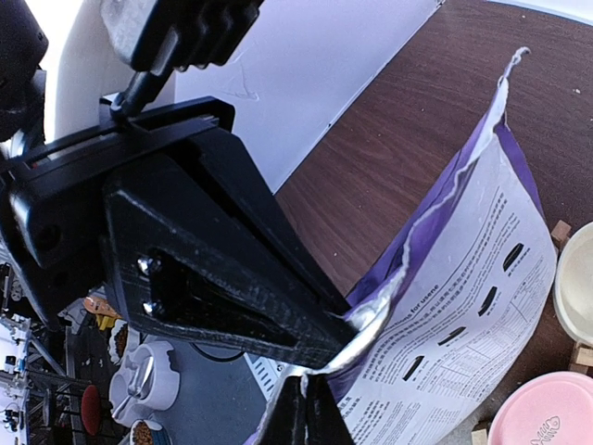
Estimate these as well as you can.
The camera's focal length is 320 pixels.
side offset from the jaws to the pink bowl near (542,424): Right: 23.2 cm
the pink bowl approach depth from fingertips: 3.9 cm
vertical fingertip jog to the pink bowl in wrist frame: Down: 17.3 cm
